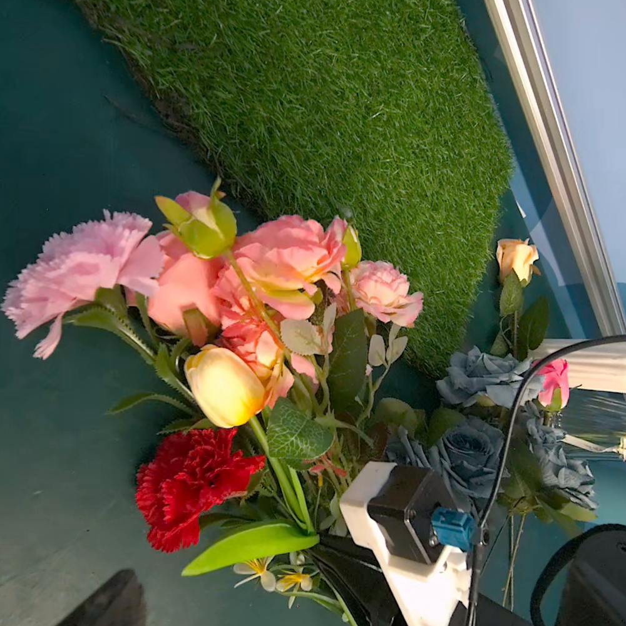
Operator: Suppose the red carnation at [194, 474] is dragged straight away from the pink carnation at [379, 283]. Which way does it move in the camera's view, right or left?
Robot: left
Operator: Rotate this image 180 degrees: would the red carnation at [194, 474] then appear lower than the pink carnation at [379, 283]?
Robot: no
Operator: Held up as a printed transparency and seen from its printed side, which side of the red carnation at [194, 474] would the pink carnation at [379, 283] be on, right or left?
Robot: right
